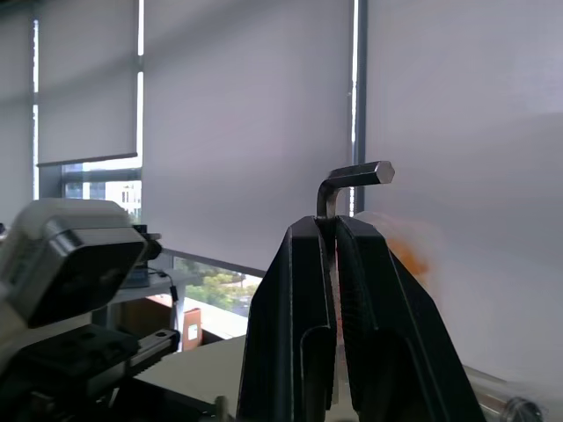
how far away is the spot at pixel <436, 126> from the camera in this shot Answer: 751 mm
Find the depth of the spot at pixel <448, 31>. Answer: 729 mm
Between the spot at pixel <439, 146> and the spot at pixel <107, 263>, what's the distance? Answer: 761 mm
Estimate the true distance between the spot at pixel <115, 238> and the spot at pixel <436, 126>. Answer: 767 mm
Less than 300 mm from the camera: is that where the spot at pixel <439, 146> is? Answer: nope
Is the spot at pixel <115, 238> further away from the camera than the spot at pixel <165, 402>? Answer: nope
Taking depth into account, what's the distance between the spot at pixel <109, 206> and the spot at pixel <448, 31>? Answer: 822 mm
